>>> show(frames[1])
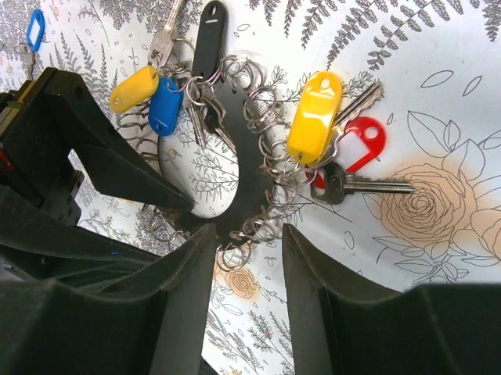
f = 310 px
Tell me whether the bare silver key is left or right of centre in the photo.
Right.
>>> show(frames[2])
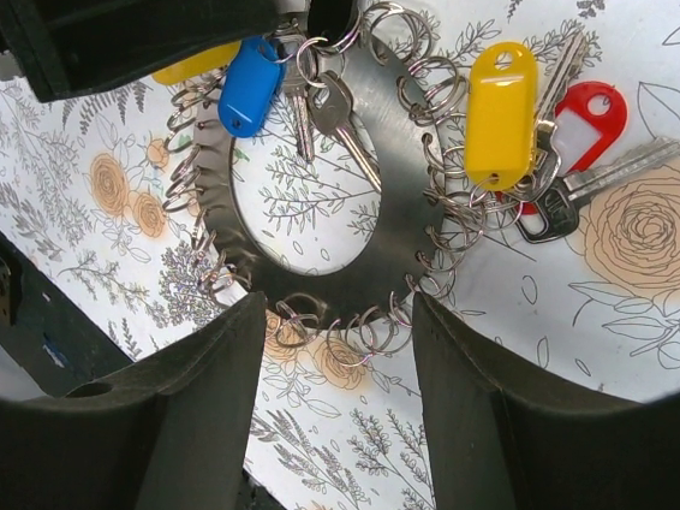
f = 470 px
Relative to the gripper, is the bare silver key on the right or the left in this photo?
Right.
